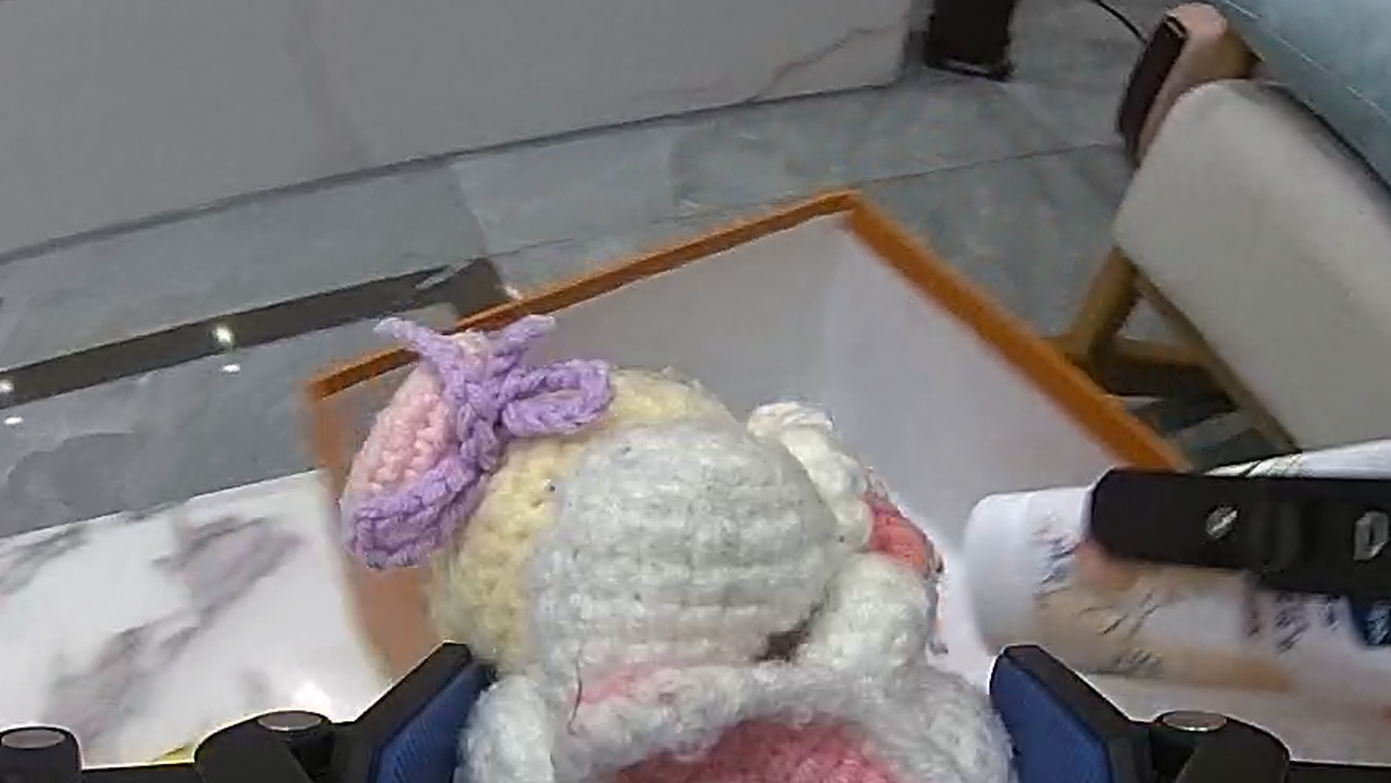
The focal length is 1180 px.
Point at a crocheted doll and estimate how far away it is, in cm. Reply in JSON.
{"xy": [715, 766], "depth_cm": 10.9}
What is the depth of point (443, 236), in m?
1.237
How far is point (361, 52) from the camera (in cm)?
119.7
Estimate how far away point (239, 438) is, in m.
0.998
